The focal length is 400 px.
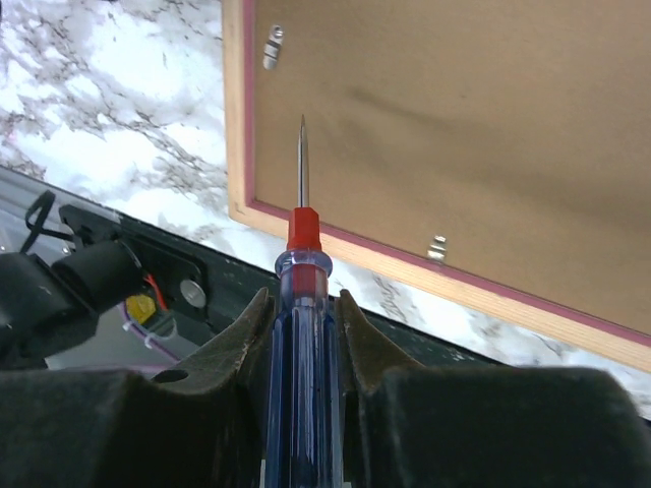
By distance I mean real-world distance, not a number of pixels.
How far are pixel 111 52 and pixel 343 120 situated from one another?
0.664 feet

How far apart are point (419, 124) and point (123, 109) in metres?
0.246

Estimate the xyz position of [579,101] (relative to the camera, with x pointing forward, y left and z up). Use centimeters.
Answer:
(16.7, -10.6, 6.2)

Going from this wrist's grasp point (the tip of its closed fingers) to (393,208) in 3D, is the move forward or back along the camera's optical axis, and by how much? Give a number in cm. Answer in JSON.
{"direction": "forward", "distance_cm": 8.3}

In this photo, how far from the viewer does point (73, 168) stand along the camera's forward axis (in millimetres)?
389

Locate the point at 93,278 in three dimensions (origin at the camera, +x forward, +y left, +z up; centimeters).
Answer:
(34.8, 20.7, -2.7)

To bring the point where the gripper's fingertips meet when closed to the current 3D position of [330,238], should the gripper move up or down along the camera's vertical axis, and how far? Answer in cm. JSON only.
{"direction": "up", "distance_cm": 2.5}

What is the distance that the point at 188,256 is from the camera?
36.0 centimetres

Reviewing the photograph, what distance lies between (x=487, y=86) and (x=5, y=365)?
1.186 ft

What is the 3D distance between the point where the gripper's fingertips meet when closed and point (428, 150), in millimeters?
107

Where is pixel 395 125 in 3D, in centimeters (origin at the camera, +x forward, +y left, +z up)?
(20.9, -3.5, 6.4)

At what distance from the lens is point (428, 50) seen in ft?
0.610

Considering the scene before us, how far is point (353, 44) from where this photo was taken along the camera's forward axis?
0.201 metres

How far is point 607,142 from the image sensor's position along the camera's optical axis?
169mm

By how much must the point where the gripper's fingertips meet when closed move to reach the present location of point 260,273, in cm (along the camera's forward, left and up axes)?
(18.0, 5.0, -0.3)

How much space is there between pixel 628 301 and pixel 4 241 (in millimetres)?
688

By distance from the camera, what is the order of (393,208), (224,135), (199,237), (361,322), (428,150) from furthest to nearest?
1. (199,237)
2. (224,135)
3. (393,208)
4. (428,150)
5. (361,322)

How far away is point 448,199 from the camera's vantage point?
0.213 m

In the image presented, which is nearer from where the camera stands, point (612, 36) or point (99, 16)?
point (612, 36)

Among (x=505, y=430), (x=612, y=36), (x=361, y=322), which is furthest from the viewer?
(x=612, y=36)

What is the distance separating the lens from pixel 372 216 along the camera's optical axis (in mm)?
241

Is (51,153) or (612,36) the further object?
(51,153)

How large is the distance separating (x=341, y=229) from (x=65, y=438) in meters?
0.229

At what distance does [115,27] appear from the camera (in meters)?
0.284

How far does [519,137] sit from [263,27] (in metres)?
0.148

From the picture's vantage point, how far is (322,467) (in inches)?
3.75
